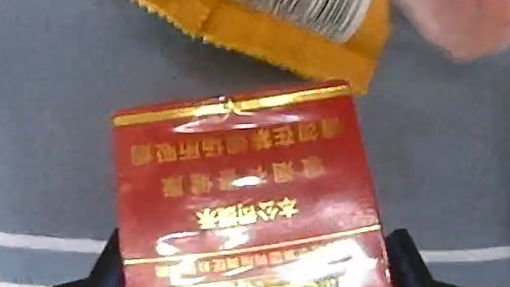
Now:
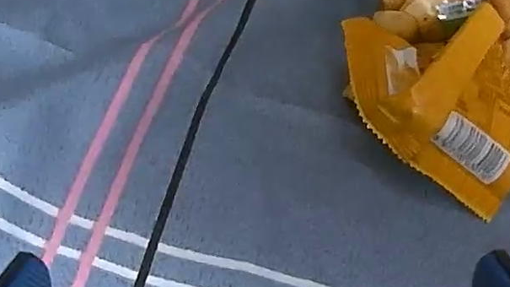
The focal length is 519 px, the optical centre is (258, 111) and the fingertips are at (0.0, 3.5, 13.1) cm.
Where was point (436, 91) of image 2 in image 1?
out of view
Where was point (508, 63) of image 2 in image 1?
out of view
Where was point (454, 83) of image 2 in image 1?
out of view
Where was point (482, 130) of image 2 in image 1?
out of view
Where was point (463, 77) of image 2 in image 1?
out of view
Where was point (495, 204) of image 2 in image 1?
[366, 69]
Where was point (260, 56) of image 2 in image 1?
out of view
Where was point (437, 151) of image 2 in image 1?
[243, 10]
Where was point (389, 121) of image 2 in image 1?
out of view
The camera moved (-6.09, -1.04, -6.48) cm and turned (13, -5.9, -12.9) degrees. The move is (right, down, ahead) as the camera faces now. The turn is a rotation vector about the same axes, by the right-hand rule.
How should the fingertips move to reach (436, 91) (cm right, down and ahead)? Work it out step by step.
Match in image 1: out of view, so can't triangulate
Depth ≈ 19.5 cm
Right of the camera ≈ 7.0 cm
Down from the camera ≈ -0.8 cm
Offset = (right, down, depth) − fingertips = (7.0, -0.8, 19.5) − (0.0, 3.5, 13.1) = (7.0, -4.3, 6.4) cm
Between the fingers? no
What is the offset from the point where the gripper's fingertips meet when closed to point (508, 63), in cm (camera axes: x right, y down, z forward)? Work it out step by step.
Match in image 1: out of view, so can't triangulate
Depth ≈ 22.4 cm
Right of the camera ≈ 11.8 cm
Down from the camera ≈ -2.3 cm
Offset = (right, down, depth) − fingertips = (11.8, -2.3, 22.4) − (0.0, 3.5, 13.1) = (11.8, -5.8, 9.3) cm
Between the fingers? no
